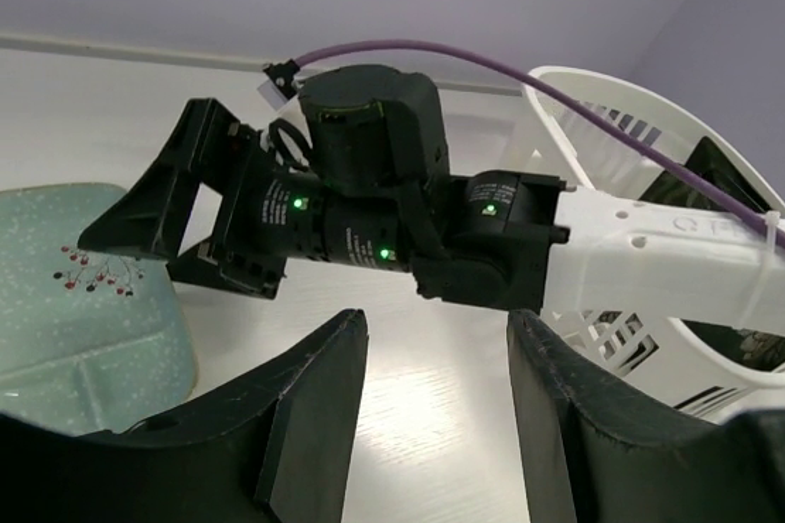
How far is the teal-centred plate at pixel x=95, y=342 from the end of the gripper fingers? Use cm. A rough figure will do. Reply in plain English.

About 34 centimeters from the teal-centred plate.

